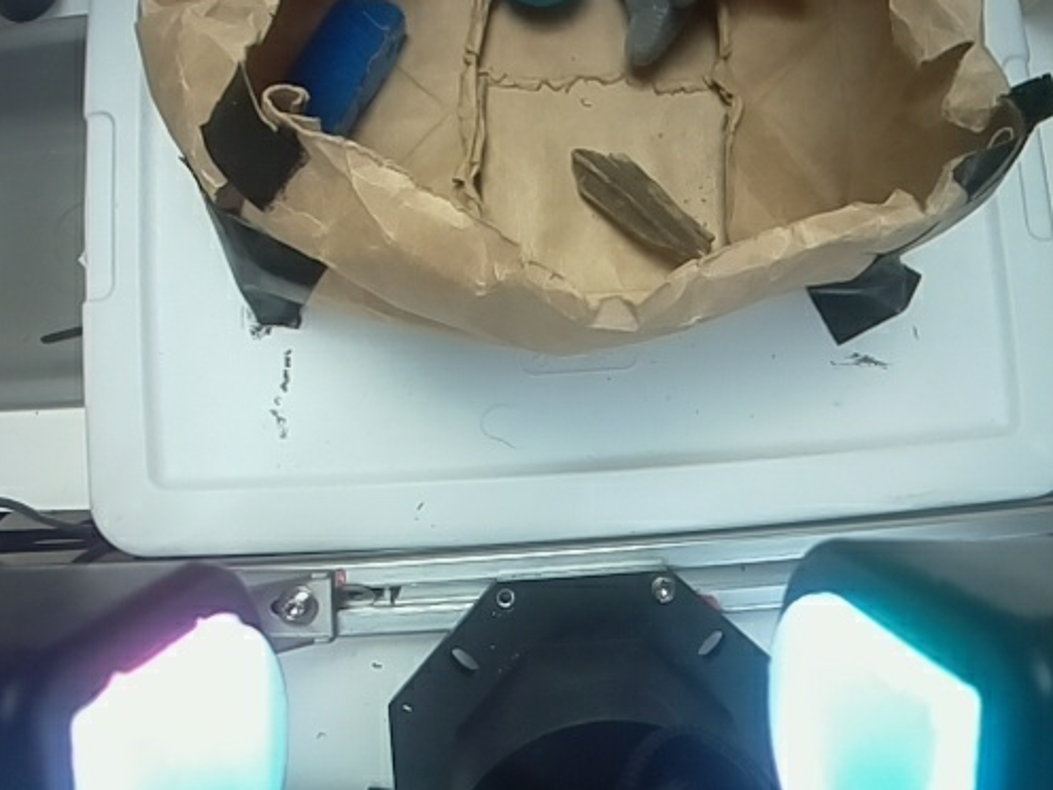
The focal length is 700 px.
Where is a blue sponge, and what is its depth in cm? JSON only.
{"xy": [347, 62], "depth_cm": 27.5}
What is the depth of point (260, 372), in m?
0.287
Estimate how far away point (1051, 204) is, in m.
0.287
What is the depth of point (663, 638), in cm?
25.2
